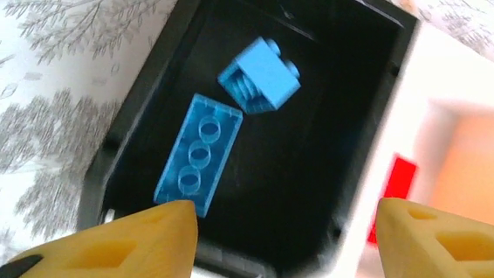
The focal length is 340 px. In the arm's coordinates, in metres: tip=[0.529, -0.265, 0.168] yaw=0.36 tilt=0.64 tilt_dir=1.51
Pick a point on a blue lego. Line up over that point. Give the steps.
Blue lego: pixel (261, 80)
Going straight down, the gripper lands at: (224, 168)
Offset right in the image ≈ 0.010 m
Offset up in the image ≈ 0.051 m
Image right, in the arm's axes = (cos(yaw), sin(yaw)) = (cos(0.36), sin(0.36)) = (0.936, 0.352)
Image up, in the arm's axes = (-sin(yaw), cos(yaw)) = (-0.352, 0.936)
Move = offset right * image right + offset up * image up = 0.010 * (0.936, 0.352) + 0.051 * (-0.352, 0.936) = (-0.009, 0.051) m
Target = tip + move = (0.529, -0.265) + (-0.009, 0.051) = (0.520, -0.214) m
Length of the move = sqrt((-0.009)^2 + 0.051^2) = 0.052 m
Lined up before moving (within 0.02 m)? 0.052 >= 0.02, so no
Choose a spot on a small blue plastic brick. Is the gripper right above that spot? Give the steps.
Small blue plastic brick: pixel (209, 132)
Going straight down, the gripper lands at: (224, 168)
Offset right in the image ≈ -0.012 m
Offset up in the image ≈ 0.024 m
Image right, in the arm's axes = (cos(yaw), sin(yaw)) = (cos(0.36), sin(0.36)) = (0.936, 0.352)
Image up, in the arm's axes = (-sin(yaw), cos(yaw)) = (-0.352, 0.936)
Move = offset right * image right + offset up * image up = -0.012 * (0.936, 0.352) + 0.024 * (-0.352, 0.936) = (-0.020, 0.018) m
Target = tip + move = (0.529, -0.265) + (-0.020, 0.018) = (0.509, -0.247) m
Length of the move = sqrt((-0.020)^2 + 0.018^2) = 0.027 m
Lined up (within 0.02 m)? 0.027 >= 0.02, so no
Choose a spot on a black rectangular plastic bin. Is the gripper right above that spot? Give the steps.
Black rectangular plastic bin: pixel (272, 225)
Going straight down, the gripper lands at: (224, 168)
Offset right in the image ≈ 0.033 m
Offset up in the image ≈ -0.039 m
Image right, in the arm's axes = (cos(yaw), sin(yaw)) = (cos(0.36), sin(0.36)) = (0.936, 0.352)
Image up, in the arm's axes = (-sin(yaw), cos(yaw)) = (-0.352, 0.936)
Move = offset right * image right + offset up * image up = 0.033 * (0.936, 0.352) + (-0.039) * (-0.352, 0.936) = (0.045, -0.025) m
Target = tip + move = (0.529, -0.265) + (0.045, -0.025) = (0.574, -0.290) m
Length of the move = sqrt(0.045^2 + (-0.025)^2) = 0.051 m
Lined up (within 0.02 m)? 0.051 >= 0.02, so no
